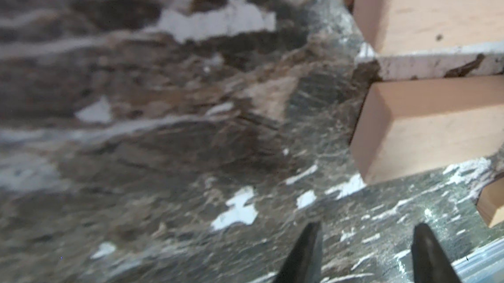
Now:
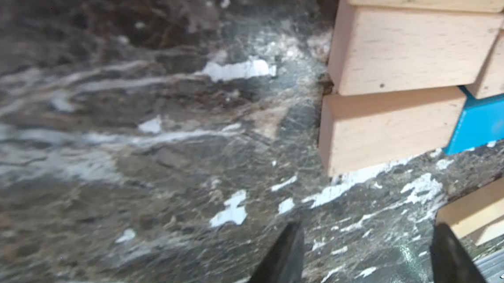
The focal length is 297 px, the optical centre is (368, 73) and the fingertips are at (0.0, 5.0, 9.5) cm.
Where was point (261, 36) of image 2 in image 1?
out of view
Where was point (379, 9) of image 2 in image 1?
out of view
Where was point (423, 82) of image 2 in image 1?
[498, 32]
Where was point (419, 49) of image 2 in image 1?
out of view
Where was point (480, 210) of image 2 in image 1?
out of view
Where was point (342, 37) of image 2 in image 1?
out of view
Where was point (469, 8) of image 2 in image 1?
out of view
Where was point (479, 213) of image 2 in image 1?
out of view
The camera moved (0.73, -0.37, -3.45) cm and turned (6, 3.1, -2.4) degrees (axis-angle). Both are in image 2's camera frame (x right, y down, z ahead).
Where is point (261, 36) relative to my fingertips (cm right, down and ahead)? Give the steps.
Same point in image 1: out of view, so can't triangulate
Depth by eye ~ 8.9 cm
Right of the camera = (x - centre x) * depth / focal length = (261 - 368) * 8.9 / 297 = -3.2 cm
Down from the camera = (y - centre y) * depth / focal length = (36 - 73) * 8.9 / 297 = -1.1 cm
From the fingertips = (right, down, depth) - fingertips = (-3.2, -1.1, 8.9) - (0.0, 5.0, 9.5) = (-3.2, -6.1, -0.6) cm
Between the fingers? no
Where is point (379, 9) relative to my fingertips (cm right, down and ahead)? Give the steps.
Same point in image 1: out of view, so can't triangulate
Depth by eye ~ 8.4 cm
Right of the camera = (x - centre x) * depth / focal length = (379 - 368) * 8.4 / 297 = 0.3 cm
Down from the camera = (y - centre y) * depth / focal length = (9 - 73) * 8.4 / 297 = -1.8 cm
From the fingertips = (right, down, depth) - fingertips = (0.3, -1.8, 8.4) - (0.0, 5.0, 9.5) = (0.3, -6.8, -1.1) cm
Between the fingers? no
